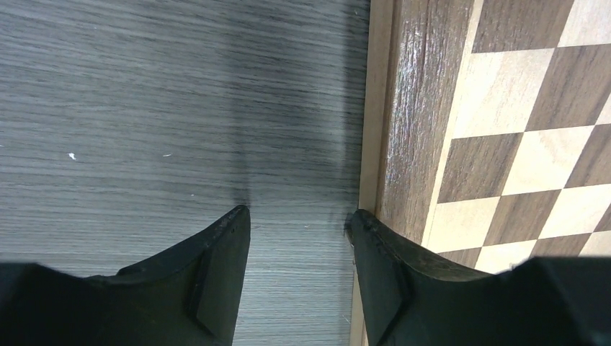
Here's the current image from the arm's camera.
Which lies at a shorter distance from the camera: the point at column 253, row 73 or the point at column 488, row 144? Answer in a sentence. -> The point at column 253, row 73 is closest.
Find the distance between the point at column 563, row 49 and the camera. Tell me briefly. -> 0.12 meters or so.
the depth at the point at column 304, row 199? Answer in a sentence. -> Its depth is about 0.15 meters.
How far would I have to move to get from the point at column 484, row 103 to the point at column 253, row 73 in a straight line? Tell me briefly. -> Around 0.10 meters, point to point.
